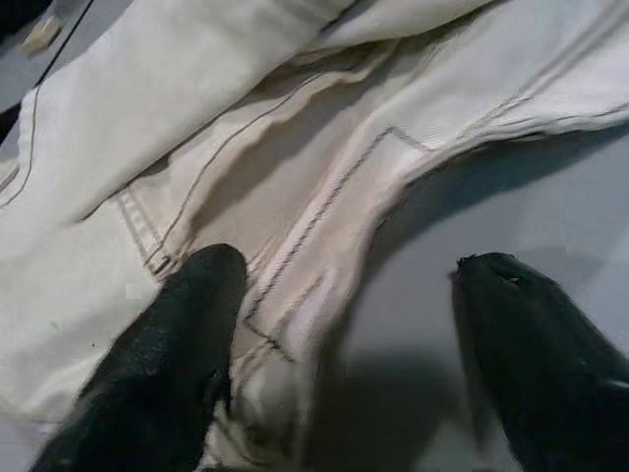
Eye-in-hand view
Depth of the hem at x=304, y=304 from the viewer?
9.9 cm

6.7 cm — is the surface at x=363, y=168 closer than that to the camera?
Nope

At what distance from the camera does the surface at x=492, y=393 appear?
8.3 cm

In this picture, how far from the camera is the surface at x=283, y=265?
10.7 cm

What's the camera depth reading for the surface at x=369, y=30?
11.5 cm

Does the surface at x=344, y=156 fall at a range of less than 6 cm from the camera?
Nope

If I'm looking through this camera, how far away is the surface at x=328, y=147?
13.3 cm

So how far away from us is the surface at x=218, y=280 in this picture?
8.2 cm

